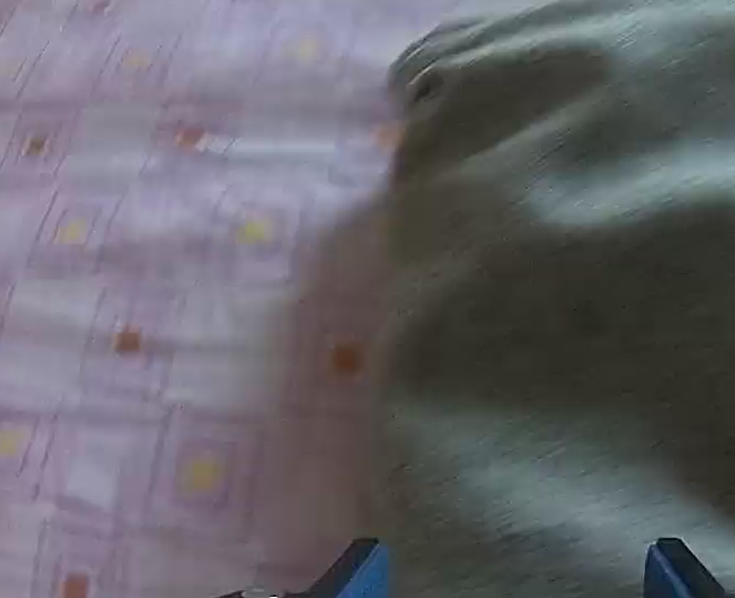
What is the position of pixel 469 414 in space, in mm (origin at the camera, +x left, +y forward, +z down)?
(-24, 192, 27)

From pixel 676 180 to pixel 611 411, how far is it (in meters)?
0.063

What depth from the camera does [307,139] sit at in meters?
0.304

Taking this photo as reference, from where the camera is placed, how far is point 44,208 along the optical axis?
1.073 feet

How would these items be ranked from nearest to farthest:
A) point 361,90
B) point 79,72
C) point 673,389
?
1. point 673,389
2. point 361,90
3. point 79,72

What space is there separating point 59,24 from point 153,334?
0.206m

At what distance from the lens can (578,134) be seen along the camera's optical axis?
0.703ft

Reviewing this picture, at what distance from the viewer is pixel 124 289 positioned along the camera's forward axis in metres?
0.294

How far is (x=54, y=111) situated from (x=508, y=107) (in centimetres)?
22.5

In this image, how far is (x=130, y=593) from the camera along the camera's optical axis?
0.236 metres

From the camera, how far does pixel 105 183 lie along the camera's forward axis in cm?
32.3

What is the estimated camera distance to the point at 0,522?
0.263 metres

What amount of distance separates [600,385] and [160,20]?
0.283m

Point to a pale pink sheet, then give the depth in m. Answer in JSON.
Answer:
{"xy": [70, 196], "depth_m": 0.326}

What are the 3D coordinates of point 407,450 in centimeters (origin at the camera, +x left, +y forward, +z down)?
(-0.9, 19.5, 3.6)

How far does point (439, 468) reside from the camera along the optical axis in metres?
0.188

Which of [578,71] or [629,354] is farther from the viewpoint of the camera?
[578,71]

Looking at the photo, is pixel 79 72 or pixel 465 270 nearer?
pixel 465 270
